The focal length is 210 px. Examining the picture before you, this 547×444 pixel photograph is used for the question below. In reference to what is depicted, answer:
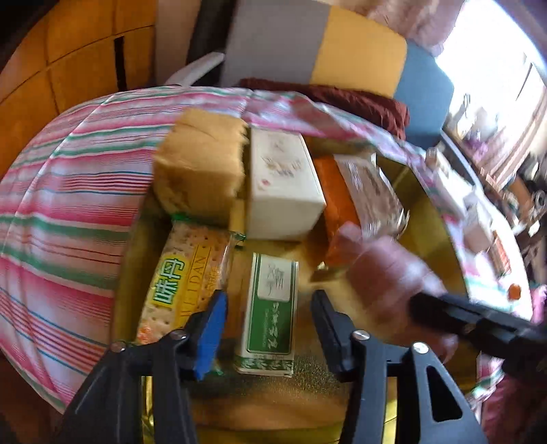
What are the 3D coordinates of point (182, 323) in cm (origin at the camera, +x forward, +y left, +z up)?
(10.8, 5.0, -4.9)

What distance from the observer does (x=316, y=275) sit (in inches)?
6.72

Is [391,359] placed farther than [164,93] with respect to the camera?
No

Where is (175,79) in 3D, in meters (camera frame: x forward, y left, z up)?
(0.396, 0.246, 0.422)

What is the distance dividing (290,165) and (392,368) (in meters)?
0.147

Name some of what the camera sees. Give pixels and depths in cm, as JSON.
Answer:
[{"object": "gold box", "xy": [434, 219], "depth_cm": 17.8}, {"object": "green box", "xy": [270, 307], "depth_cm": 11.4}]

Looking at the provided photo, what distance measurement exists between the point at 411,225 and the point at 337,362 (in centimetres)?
21.8

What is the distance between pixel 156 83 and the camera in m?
0.860

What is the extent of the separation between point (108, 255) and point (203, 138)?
0.422ft

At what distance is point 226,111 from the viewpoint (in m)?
0.280

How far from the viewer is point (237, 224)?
0.510ft

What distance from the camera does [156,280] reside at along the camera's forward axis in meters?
0.119

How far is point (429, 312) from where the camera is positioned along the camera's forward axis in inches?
3.31

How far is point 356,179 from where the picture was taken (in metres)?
0.160

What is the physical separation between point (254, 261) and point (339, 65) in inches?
36.09

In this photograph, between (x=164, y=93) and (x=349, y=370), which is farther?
(x=164, y=93)

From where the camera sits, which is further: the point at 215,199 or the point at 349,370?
the point at 215,199

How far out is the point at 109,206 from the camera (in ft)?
0.552
